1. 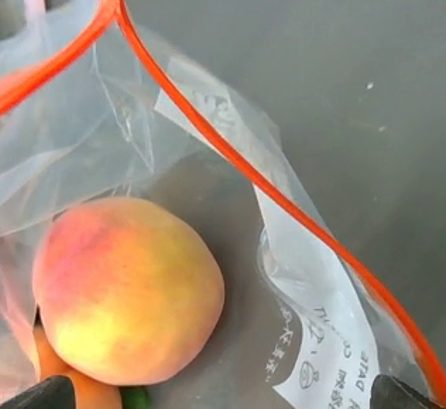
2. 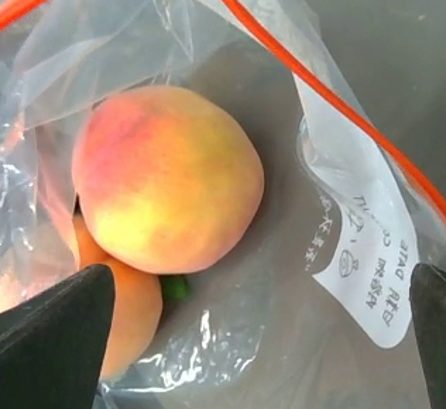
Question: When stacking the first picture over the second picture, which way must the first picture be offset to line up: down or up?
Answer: up

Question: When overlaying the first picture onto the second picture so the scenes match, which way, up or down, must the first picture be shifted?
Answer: up

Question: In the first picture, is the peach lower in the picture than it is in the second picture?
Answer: yes

